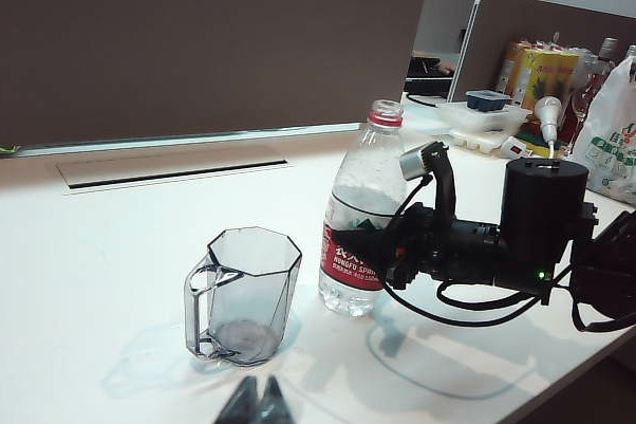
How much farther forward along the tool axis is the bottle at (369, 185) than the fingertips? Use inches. 13.7 in along the approach axis.
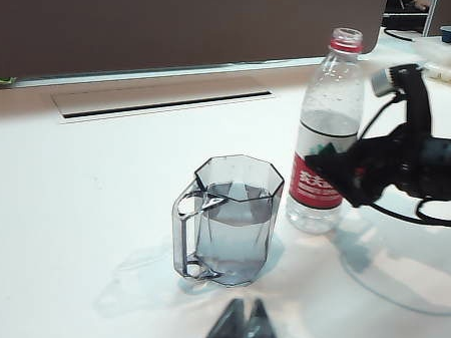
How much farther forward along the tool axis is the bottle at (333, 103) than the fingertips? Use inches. 13.8 in along the approach axis.
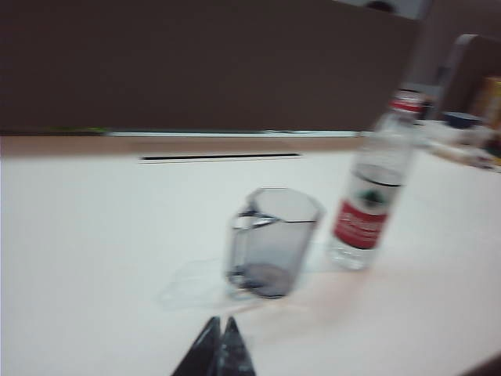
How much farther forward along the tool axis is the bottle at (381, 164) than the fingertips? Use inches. 12.4 in along the approach axis.
